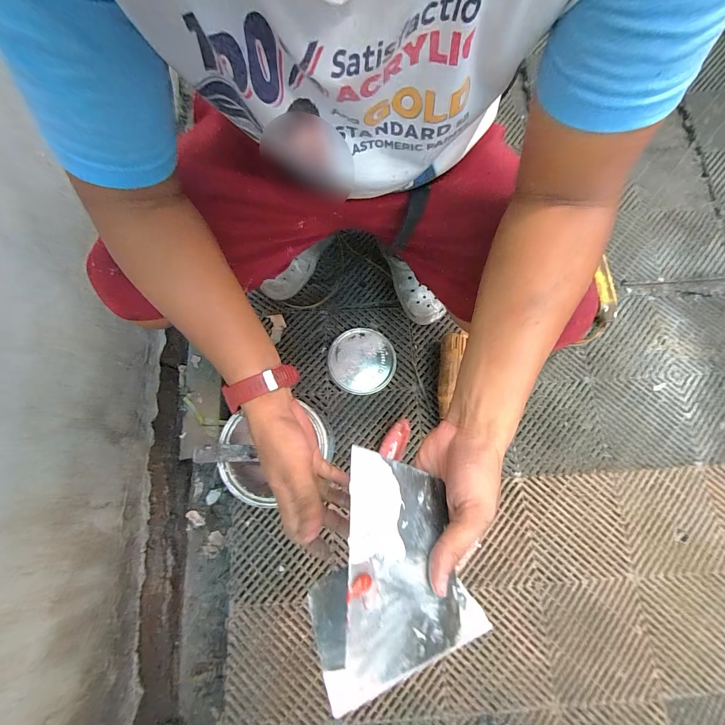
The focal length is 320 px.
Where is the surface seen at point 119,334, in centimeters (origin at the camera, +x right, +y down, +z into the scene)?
(-45.9, -5.4, 59.9)

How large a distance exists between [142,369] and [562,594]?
0.965 metres

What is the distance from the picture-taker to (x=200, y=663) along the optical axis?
757 millimetres

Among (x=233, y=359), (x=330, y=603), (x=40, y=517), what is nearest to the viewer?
(x=330, y=603)

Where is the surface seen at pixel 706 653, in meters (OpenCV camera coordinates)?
(0.666, 0.565, 0.614)

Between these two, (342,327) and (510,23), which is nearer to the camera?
(510,23)

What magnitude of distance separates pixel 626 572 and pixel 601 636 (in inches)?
5.17

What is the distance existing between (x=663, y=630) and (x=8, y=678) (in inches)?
41.01

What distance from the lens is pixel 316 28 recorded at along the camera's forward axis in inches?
7.85

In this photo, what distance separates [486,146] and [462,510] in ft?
1.515

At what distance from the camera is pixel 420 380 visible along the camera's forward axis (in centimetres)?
72.9

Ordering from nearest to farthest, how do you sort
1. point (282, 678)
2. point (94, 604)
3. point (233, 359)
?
point (233, 359), point (94, 604), point (282, 678)

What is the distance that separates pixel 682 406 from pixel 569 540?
40.7 centimetres

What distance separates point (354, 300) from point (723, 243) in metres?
0.965

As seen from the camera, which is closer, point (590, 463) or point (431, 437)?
point (431, 437)

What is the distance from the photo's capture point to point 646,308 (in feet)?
2.567

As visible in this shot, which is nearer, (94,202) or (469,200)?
(94,202)

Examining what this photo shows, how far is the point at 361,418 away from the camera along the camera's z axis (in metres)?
0.705

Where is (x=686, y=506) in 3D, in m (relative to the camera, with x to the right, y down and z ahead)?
(0.690, 0.306, 0.674)

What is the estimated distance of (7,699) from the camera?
14.67 inches

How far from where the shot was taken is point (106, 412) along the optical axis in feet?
1.829

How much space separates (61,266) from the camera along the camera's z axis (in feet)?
1.569

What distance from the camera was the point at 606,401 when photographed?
2.380 feet
